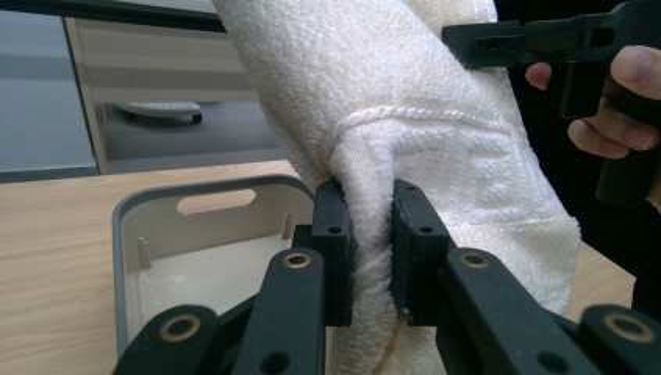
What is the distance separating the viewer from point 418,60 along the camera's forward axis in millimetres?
129

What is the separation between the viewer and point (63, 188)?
1.428 ft

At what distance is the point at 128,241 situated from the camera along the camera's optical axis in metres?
0.31

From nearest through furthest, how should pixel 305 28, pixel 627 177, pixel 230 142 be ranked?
pixel 305 28
pixel 627 177
pixel 230 142

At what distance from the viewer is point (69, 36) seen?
108.0 cm

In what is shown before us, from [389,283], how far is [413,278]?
0.01 meters

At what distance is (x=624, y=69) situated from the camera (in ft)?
0.50

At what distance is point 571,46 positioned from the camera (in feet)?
0.53

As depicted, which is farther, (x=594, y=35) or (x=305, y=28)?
(x=594, y=35)

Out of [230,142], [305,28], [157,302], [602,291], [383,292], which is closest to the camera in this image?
[383,292]

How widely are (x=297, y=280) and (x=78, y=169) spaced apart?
5.151 feet

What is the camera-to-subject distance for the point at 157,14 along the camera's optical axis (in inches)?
36.95

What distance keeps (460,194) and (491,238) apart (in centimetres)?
1.9

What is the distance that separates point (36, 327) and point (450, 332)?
0.36 meters

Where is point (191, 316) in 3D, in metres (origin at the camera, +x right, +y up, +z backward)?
(-0.024, -0.022, -0.058)

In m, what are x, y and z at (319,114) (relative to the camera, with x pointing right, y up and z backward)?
(-0.003, 0.022, -0.102)

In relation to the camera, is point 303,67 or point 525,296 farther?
point 303,67

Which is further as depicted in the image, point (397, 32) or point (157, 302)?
point (157, 302)

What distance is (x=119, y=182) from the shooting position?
465mm

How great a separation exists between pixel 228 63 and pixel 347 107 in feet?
4.74

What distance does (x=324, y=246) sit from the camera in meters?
0.08

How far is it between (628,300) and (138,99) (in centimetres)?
149.8

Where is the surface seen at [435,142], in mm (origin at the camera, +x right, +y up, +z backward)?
(38, 16, -122)
